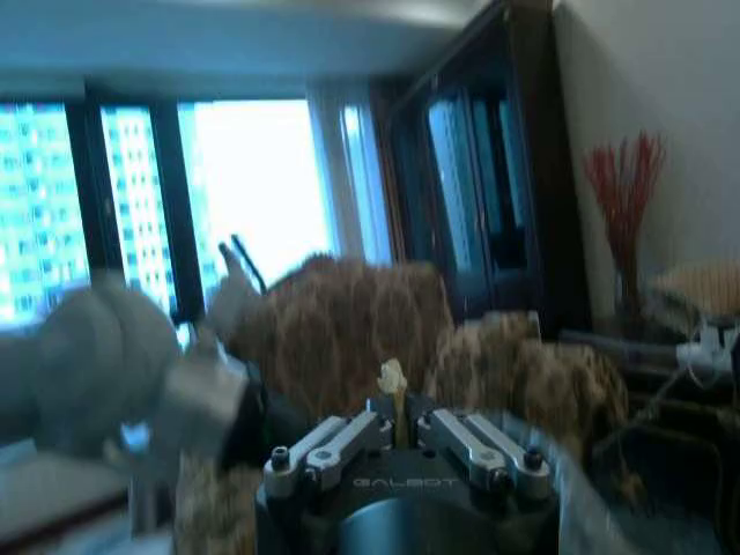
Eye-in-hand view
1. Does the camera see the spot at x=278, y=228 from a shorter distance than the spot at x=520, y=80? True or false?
False
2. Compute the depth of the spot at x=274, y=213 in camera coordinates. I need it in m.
2.73 meters
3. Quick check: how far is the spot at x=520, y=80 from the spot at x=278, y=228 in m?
1.75 meters
